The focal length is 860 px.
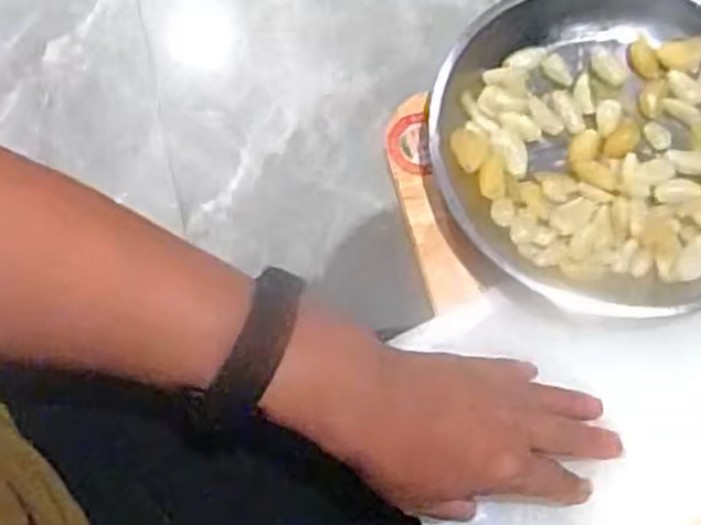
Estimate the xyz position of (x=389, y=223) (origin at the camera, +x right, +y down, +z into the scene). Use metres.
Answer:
(0.051, -0.052, 1.124)

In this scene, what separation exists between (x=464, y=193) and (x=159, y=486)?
25.7 cm

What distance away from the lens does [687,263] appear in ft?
1.62

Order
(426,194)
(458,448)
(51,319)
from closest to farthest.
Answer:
(51,319) < (458,448) < (426,194)

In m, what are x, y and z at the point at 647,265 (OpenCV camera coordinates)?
(0.175, 0.002, 0.498)

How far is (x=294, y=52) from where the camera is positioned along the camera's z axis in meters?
1.17

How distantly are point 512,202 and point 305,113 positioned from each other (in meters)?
0.66

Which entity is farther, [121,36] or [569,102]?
[121,36]

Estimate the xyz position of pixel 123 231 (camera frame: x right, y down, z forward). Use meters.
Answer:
(-0.089, -0.012, 0.338)

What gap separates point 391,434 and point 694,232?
0.24 m

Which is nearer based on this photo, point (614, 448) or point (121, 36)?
point (614, 448)

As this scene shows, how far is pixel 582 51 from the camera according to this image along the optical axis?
54.7 centimetres

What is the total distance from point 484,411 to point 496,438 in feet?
0.05

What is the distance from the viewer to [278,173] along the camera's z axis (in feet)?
3.70

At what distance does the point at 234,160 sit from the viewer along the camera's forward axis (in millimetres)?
1131

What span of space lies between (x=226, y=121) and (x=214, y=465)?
677 millimetres

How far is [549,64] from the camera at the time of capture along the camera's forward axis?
21.53 inches

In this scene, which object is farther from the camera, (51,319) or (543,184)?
(543,184)

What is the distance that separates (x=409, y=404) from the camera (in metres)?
0.39

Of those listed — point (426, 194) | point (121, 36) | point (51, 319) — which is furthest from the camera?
point (121, 36)

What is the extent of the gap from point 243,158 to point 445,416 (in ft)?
2.58

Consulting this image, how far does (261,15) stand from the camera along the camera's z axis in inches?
46.49

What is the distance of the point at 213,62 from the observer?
1.16m
